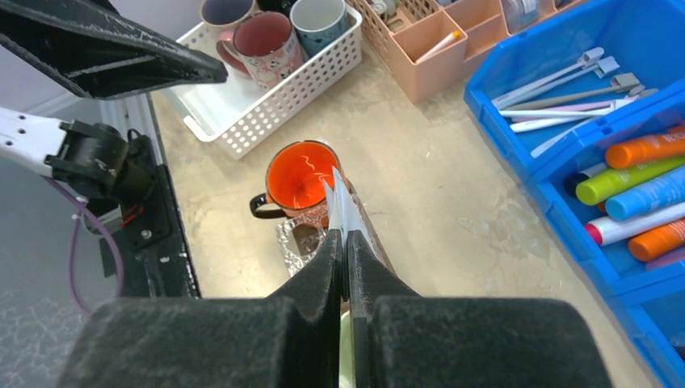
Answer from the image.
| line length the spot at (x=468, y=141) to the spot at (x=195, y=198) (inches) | 16.7 |
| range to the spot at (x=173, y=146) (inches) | 23.4 |
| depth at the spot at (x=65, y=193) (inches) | 17.3 |
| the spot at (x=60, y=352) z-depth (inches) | 19.2 |
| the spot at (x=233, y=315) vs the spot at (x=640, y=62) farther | spot at (x=640, y=62) |
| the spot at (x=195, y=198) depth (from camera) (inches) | 21.7 |
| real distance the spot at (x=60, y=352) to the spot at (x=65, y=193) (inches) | 9.2 |
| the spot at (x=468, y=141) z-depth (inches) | 19.9 |
